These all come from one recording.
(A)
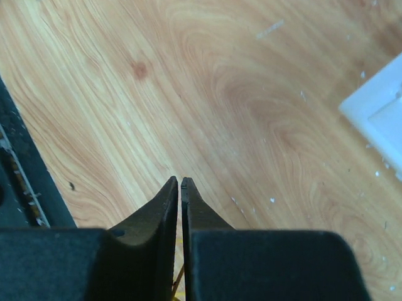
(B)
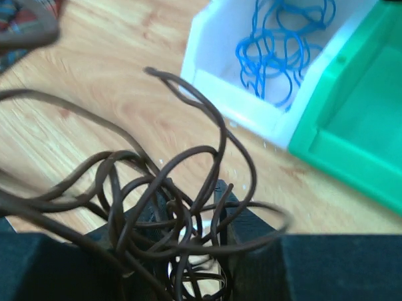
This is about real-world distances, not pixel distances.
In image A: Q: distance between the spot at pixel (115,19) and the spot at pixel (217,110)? approximately 4.9 inches
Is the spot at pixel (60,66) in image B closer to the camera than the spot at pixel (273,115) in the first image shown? nope
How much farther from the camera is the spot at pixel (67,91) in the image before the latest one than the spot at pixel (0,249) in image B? 7.9 inches
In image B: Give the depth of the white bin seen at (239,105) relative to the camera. approximately 9.6 inches
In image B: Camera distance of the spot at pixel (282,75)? approximately 11.5 inches
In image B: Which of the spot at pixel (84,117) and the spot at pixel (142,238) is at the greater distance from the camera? the spot at pixel (84,117)
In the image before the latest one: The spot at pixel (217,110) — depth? approximately 7.9 inches
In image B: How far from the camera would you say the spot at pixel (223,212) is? approximately 3.9 inches
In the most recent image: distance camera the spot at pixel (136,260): approximately 2.5 inches
